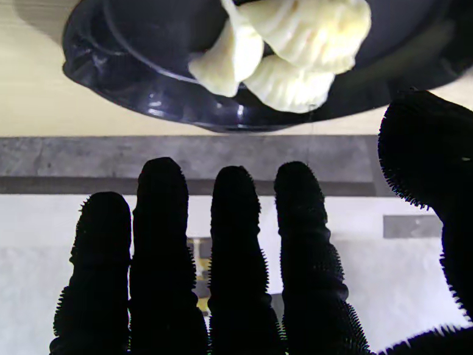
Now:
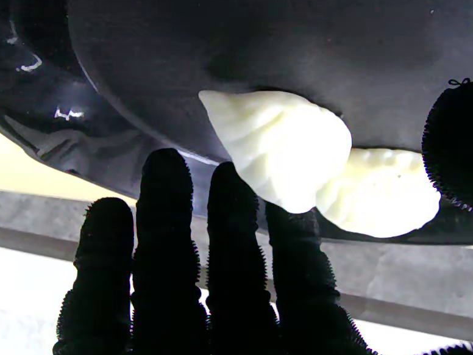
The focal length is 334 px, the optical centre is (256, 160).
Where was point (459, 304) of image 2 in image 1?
[345, 174]
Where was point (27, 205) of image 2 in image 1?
out of view
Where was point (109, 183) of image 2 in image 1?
[107, 94]
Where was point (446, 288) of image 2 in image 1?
[337, 165]
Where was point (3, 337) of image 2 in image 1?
out of view
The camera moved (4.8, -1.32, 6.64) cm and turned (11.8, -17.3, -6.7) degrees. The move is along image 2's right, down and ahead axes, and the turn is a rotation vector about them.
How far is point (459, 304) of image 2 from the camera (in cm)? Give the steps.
In image 1: (345, 174)
Lens distortion: small
Without the rotation = (345, 174) rotated by (-11.8, 17.3, 6.7) degrees = (465, 271)
Shift in y = 271 − 304 = -33 px
Pixels from centre = 271 − 160 = 111 px
Depth = (focal length × move down − pixels from centre × move ahead) ÷ shift = (334 × (-1.32) − 111 × 6.64) ÷ (-33) = (-440.88 − 737.04) ÷ (-33) = -1177.92 ÷ (-33) = 35.7 cm
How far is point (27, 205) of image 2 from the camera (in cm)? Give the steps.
In image 1: out of view, so can't triangulate
Depth ≈ 41.7 cm
